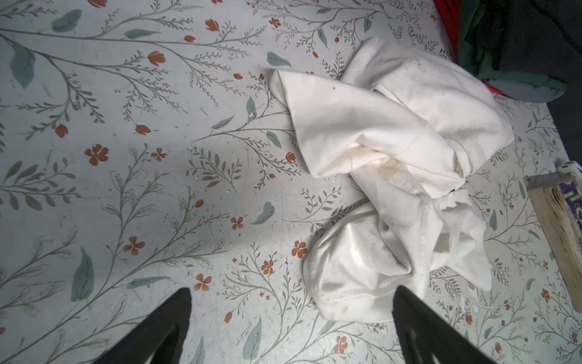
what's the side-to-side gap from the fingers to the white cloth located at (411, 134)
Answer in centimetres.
13.0 cm to the right
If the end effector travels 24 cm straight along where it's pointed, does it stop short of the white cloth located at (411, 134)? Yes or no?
no
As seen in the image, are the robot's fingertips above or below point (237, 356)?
above
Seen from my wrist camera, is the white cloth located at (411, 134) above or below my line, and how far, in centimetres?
3.3 cm up
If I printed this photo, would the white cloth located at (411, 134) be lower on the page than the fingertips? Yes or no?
no
